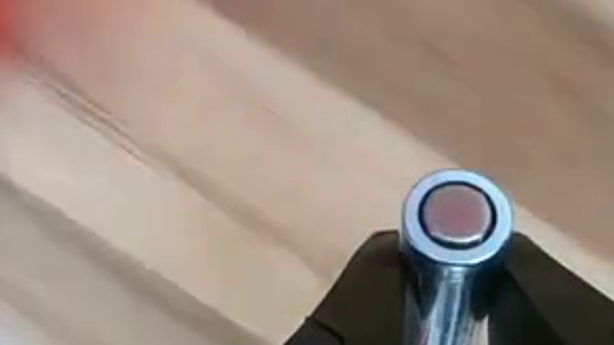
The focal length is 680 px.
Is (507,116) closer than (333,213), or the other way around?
(507,116)

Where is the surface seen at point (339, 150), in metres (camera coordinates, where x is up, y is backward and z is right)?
(0.005, -0.153, 0.008)

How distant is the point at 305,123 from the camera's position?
0.500 ft

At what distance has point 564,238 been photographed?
142 mm

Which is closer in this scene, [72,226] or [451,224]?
[451,224]

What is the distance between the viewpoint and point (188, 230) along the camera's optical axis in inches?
7.41

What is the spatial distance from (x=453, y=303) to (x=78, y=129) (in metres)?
0.12

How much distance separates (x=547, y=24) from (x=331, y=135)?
0.176 ft

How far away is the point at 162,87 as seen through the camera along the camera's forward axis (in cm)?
16.3

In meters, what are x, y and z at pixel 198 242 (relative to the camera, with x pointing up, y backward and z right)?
(-0.019, -0.189, -0.028)

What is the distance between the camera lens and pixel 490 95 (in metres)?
0.13

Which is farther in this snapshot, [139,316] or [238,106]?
[139,316]

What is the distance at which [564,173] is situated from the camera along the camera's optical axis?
0.13 meters

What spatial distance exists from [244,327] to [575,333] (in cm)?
14.4

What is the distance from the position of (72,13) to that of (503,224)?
0.383 feet

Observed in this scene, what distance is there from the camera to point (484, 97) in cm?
13.1

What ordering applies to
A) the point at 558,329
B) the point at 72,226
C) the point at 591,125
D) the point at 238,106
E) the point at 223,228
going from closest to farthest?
the point at 558,329, the point at 591,125, the point at 238,106, the point at 223,228, the point at 72,226

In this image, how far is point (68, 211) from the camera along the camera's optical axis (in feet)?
0.67

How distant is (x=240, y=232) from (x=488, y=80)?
8.1 centimetres

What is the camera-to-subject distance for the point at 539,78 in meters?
0.12

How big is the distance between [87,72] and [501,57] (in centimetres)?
9.9

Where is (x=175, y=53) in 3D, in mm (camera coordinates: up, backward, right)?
(27, -156, -29)

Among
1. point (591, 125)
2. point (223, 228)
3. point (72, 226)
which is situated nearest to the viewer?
point (591, 125)
